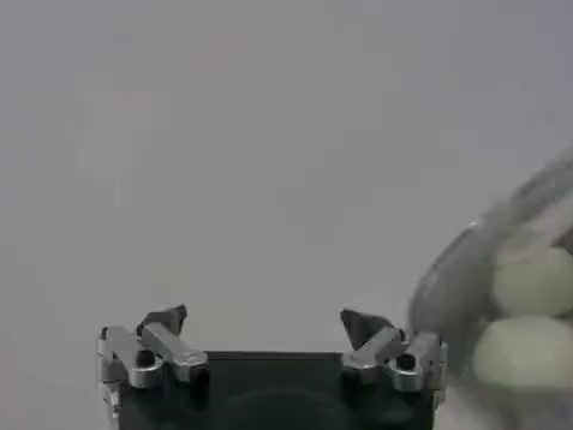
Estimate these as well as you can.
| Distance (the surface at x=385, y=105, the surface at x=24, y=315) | 0.515 m. |
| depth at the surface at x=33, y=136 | 0.452 m. |
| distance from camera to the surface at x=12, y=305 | 0.470 m. |
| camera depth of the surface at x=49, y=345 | 0.479 m. |
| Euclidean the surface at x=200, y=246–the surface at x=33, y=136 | 0.245 m. |
